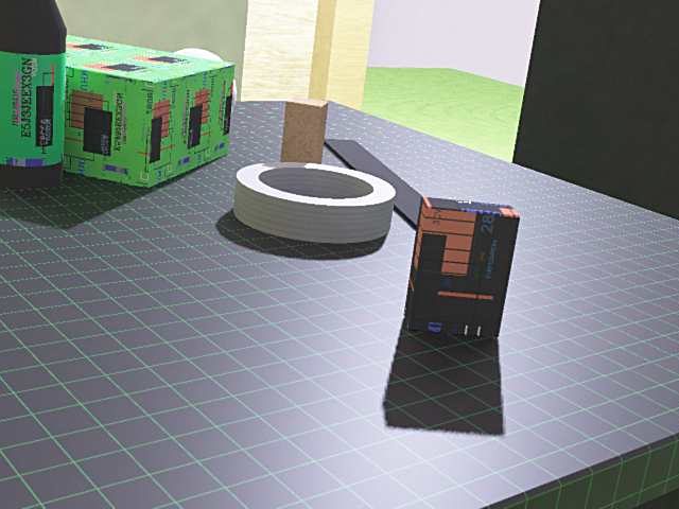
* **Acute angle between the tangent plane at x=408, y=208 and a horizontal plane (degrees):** 1 degree
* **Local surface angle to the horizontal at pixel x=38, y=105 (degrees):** 90 degrees
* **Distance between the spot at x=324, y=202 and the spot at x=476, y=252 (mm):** 151 mm
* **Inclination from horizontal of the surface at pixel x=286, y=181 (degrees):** 90 degrees
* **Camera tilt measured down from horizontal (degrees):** 18 degrees
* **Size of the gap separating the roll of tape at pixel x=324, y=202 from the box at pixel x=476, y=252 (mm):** 114 mm
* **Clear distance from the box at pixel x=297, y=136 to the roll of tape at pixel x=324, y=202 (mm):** 22 mm
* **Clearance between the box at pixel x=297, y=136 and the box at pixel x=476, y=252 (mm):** 237 mm
